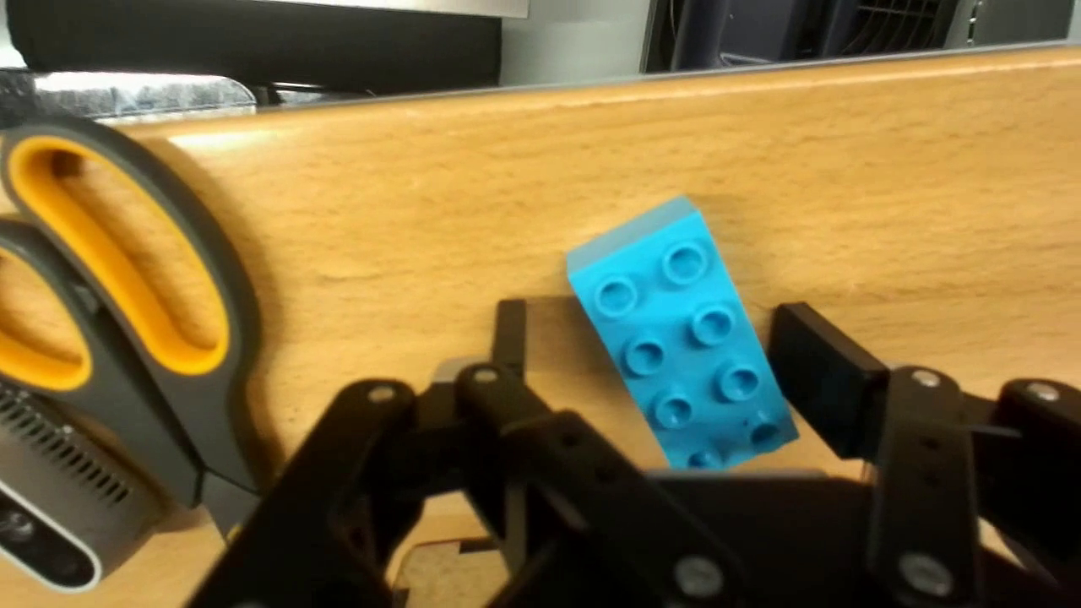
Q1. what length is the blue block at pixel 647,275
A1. 3 inches

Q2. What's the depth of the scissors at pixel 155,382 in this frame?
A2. 7 inches

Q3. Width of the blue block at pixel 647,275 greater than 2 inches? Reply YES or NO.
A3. NO

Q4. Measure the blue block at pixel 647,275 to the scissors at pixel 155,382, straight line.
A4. 5 inches

